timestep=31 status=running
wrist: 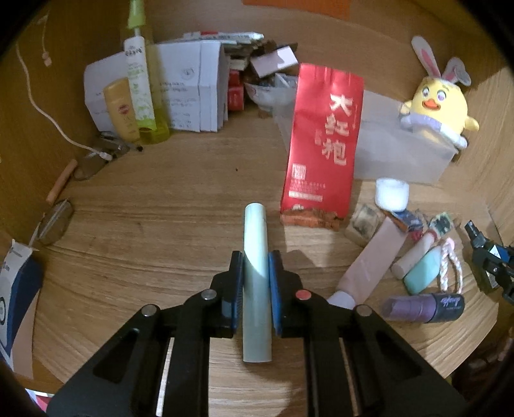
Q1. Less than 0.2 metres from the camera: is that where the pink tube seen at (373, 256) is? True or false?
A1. true

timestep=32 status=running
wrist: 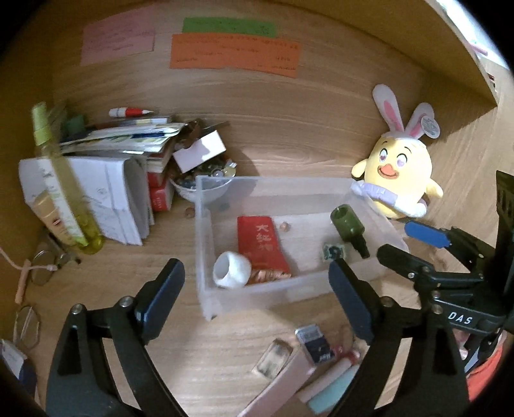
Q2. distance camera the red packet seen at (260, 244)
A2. about 0.261 metres

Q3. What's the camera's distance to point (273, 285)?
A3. about 0.153 metres

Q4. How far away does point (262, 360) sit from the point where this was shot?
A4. about 0.151 metres

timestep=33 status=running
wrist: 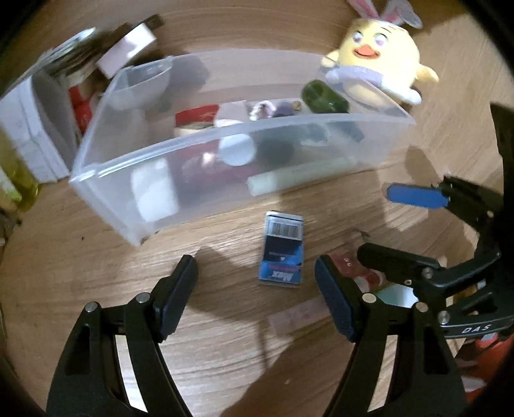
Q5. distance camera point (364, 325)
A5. about 0.056 metres

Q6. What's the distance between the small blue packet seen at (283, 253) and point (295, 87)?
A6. about 0.228 metres

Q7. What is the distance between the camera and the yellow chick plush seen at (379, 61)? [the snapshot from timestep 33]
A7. about 0.190 metres

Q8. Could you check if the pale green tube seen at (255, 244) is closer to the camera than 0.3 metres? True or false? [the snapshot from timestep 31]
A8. true

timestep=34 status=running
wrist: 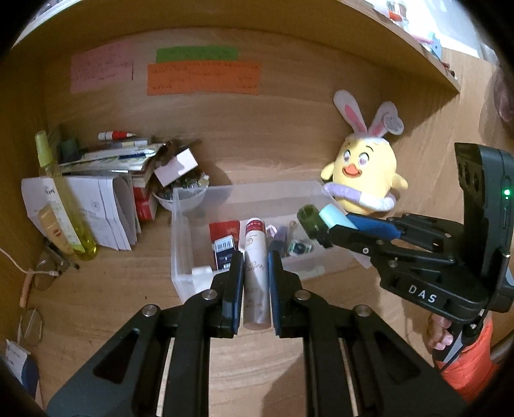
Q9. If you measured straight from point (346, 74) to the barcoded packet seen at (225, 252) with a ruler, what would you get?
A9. about 0.431 metres

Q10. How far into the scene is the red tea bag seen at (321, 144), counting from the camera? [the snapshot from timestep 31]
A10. about 0.140 metres

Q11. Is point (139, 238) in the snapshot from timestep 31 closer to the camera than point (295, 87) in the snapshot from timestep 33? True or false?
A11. true

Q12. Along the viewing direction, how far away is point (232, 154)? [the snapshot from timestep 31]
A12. about 0.230 metres

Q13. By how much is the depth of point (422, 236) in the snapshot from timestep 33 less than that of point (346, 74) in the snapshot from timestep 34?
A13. 0.179 metres

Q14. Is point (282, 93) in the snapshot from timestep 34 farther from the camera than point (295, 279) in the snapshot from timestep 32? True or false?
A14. true

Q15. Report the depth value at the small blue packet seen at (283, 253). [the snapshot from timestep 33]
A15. about 0.124 metres

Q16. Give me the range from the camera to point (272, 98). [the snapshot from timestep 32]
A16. about 0.298 metres

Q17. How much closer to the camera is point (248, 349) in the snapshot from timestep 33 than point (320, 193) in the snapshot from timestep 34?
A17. 0.254 metres

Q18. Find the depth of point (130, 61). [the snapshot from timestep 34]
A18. about 0.221 metres

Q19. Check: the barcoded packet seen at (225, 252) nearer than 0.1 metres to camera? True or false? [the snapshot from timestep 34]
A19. false

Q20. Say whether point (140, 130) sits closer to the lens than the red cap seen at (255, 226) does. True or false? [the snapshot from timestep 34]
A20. false

